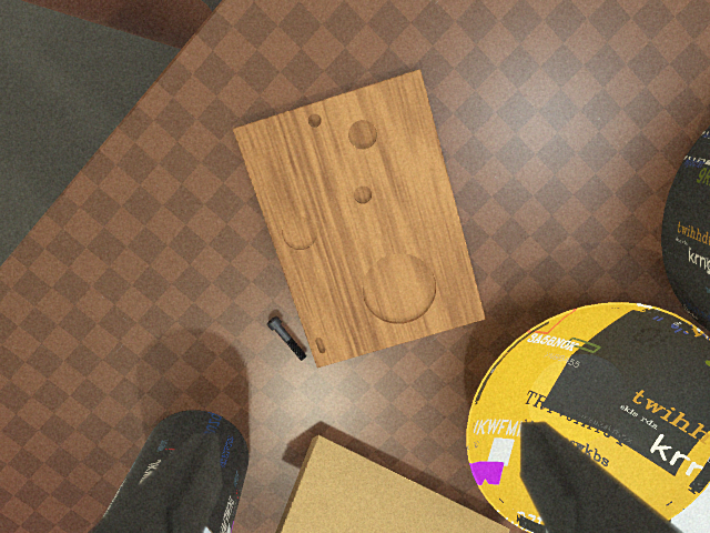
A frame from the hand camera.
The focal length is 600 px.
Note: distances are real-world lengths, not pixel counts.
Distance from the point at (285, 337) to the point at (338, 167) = 12 centimeters
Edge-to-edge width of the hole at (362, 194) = 1 centimeter
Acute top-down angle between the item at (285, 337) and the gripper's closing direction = 55°
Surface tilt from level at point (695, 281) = 89°
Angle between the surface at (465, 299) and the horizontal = 0°
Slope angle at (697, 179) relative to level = 89°
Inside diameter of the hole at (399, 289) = 5 centimeters
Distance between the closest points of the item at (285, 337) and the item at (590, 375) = 11 centimeters
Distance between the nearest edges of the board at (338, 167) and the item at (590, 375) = 3 centimeters
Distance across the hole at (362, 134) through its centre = 2 centimeters
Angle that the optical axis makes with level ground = 74°
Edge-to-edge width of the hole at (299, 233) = 2 centimeters
